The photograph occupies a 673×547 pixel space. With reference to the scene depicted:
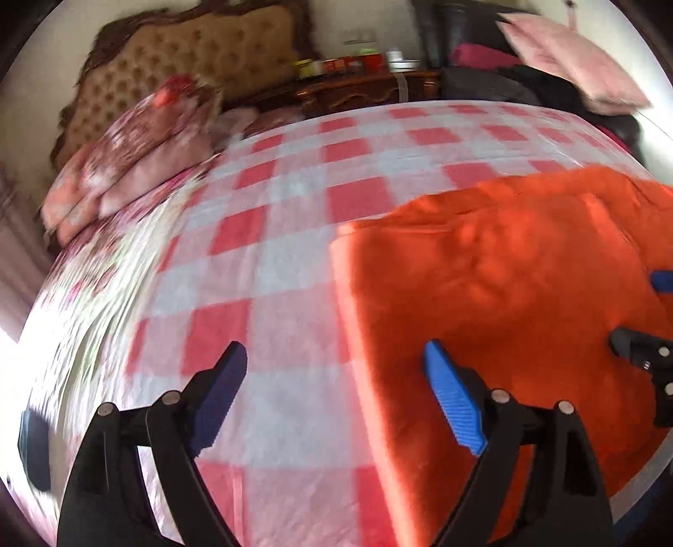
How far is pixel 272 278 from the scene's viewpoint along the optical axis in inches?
6.76

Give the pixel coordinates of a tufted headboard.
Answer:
[189, 55]

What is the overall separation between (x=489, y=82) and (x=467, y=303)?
31.20 inches

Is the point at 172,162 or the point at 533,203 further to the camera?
the point at 172,162

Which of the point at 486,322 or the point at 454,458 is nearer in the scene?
the point at 454,458

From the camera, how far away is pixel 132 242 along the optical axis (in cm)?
54.5

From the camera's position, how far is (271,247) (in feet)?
0.628

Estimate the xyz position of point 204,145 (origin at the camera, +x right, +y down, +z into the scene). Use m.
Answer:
(-0.480, -0.476, 0.767)

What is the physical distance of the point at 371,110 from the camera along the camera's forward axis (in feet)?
1.167

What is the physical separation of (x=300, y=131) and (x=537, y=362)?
1.315 ft

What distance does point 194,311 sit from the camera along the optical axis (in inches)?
6.68

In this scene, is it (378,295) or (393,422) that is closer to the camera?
(393,422)

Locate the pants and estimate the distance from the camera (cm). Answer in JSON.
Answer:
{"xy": [505, 274], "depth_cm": 12.2}

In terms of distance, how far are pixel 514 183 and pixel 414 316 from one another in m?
0.139

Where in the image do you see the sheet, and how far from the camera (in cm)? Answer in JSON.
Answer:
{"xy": [274, 253], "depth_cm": 18.7}

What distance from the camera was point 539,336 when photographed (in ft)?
0.316

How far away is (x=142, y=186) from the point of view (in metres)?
0.745

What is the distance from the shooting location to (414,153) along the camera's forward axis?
236 millimetres

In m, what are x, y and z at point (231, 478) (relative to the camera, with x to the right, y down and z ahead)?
(-0.053, 0.104, 0.094)

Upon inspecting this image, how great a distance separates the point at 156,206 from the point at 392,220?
0.798 m
